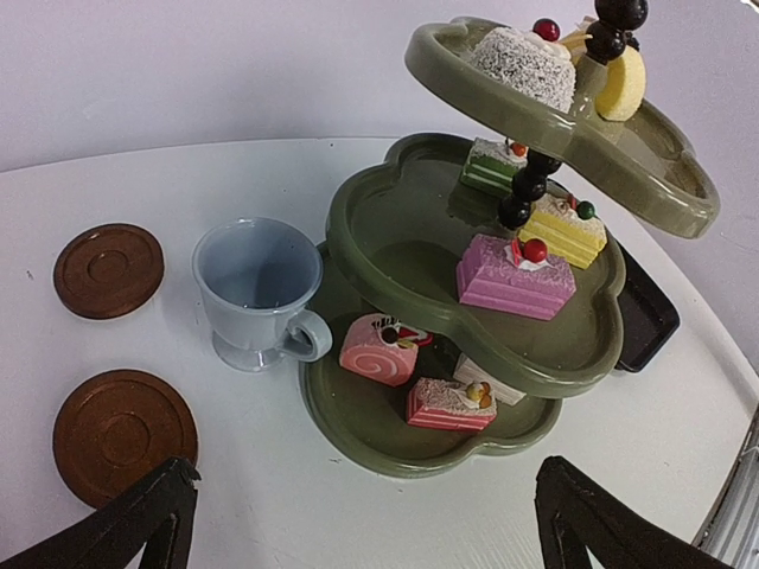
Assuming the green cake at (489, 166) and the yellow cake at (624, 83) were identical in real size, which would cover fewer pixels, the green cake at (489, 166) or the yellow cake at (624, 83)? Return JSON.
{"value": "the green cake"}
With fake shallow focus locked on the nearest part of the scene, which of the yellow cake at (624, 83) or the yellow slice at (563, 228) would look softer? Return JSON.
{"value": "the yellow slice"}
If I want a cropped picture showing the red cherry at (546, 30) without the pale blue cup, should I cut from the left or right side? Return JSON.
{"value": "left"}
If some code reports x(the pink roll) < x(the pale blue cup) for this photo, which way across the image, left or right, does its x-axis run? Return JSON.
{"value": "left"}
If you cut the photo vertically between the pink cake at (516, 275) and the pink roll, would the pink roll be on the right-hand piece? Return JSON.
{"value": "no"}
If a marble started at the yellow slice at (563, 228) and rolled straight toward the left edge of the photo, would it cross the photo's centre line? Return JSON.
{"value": "yes"}
